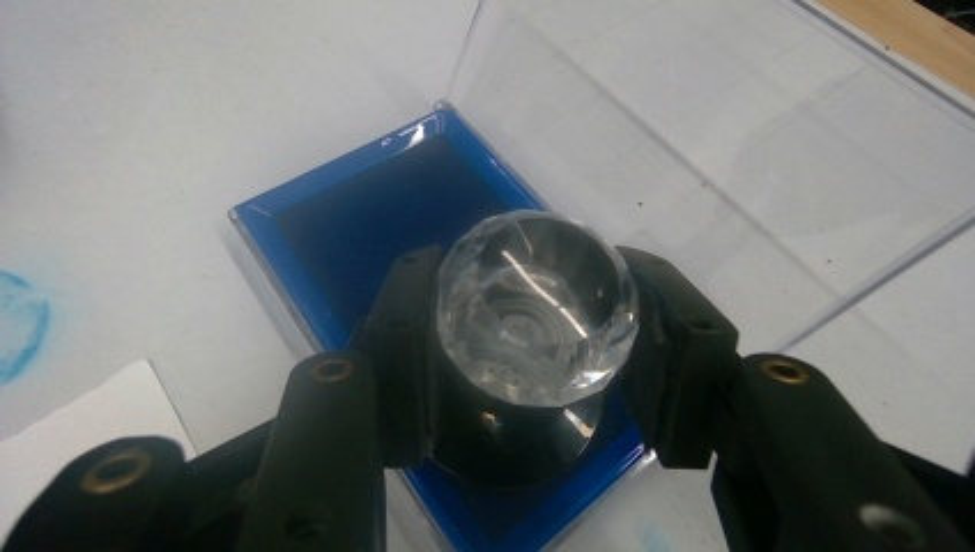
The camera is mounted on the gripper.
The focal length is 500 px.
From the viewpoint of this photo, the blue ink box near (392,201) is 16.6 centimeters away.
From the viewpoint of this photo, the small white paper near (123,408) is 14.1 centimeters away.
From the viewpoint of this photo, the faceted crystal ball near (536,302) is 8.6 centimeters away.
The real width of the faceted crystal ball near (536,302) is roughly 3.4 centimeters.
